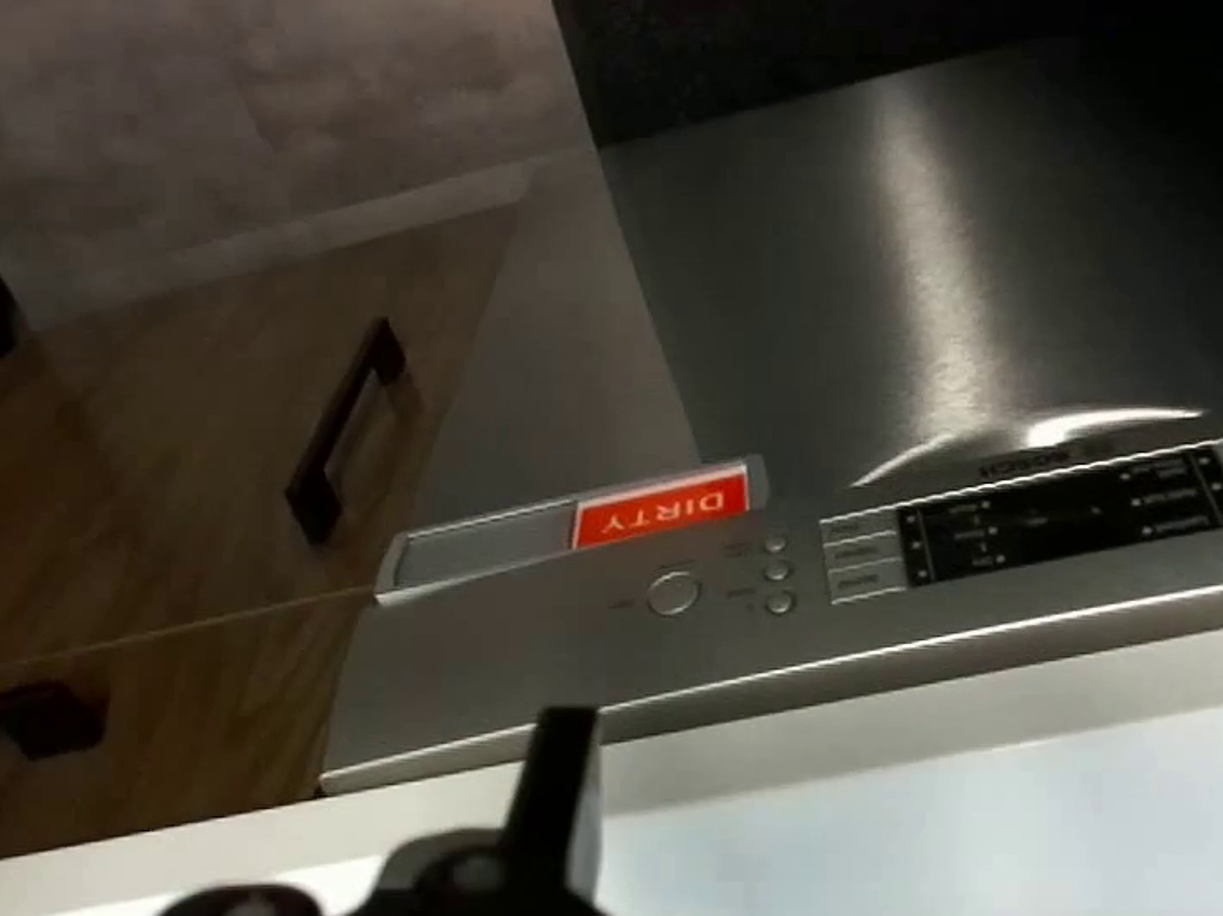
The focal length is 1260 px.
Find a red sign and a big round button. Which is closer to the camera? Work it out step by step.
Red sign: pixel (684, 501), depth ≈ 55.2 cm
Big round button: pixel (669, 596), depth ≈ 49.4 cm
Compare the depths: 49.4 < 55.2
Closer to the camera: big round button
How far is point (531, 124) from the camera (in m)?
1.140
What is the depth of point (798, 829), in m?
0.430
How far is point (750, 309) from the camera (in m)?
0.710
